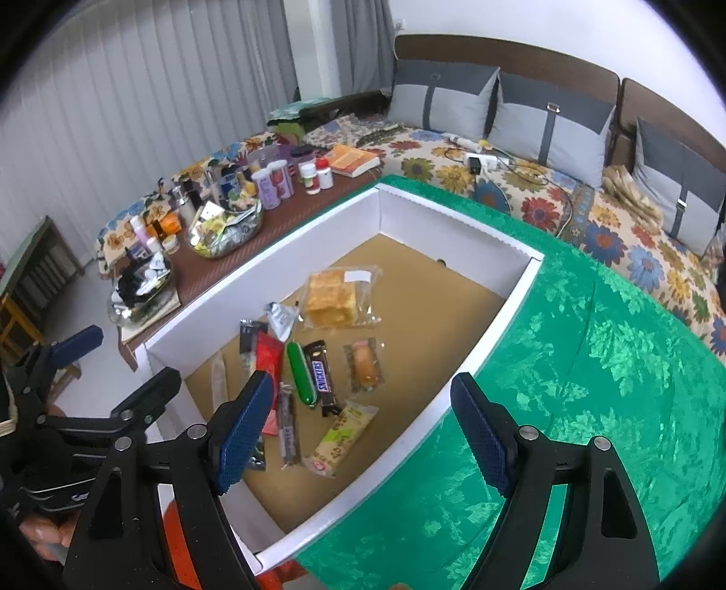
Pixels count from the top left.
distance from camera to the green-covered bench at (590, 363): 31.1 cm
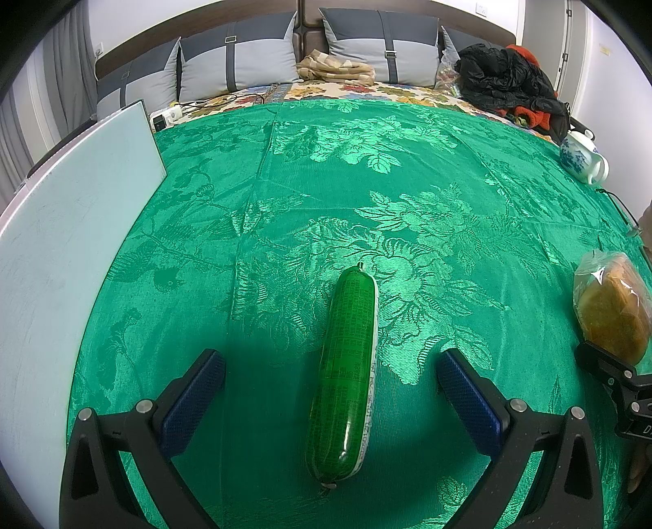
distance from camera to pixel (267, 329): 12.2 cm
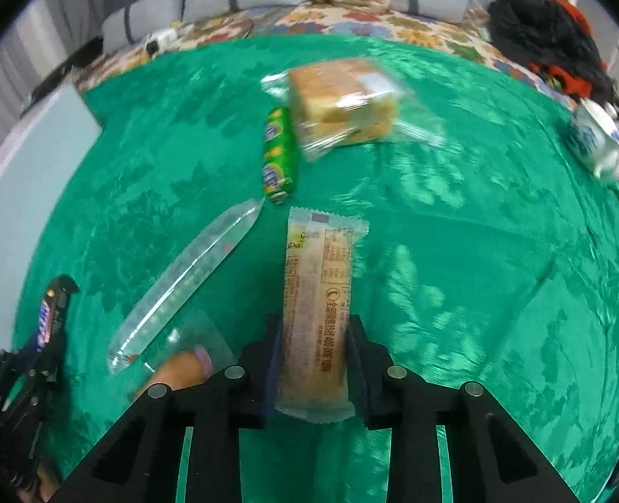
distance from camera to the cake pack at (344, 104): 15.1 cm
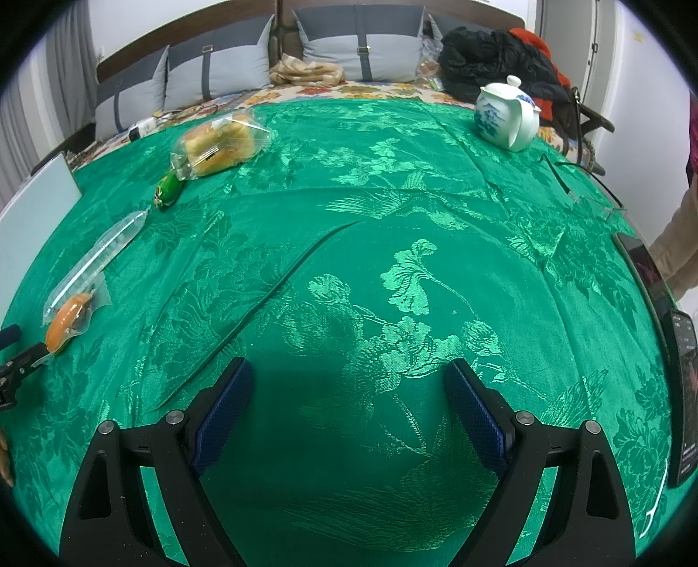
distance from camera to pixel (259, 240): 17.0 cm
